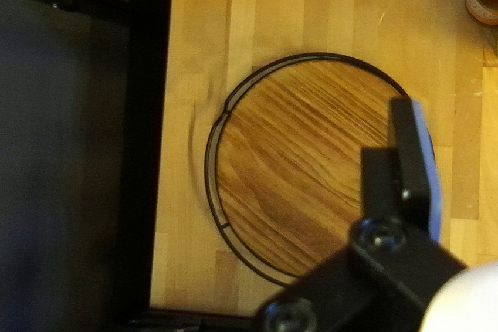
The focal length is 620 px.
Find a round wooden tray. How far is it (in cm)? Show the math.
Pixel: (305, 114)
Edge pixels: (248, 265), (332, 54)
Size in pixels = sqrt((332 - 248)^2 + (265 - 54)^2) = 227 px
Real size ≈ 24.0 cm
Depth = focal length * real size / size in pixels = 620 * 24.0 / 227 = 65.6 cm
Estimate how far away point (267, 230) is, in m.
0.650
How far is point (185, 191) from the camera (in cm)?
69.3
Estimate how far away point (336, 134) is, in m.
0.648
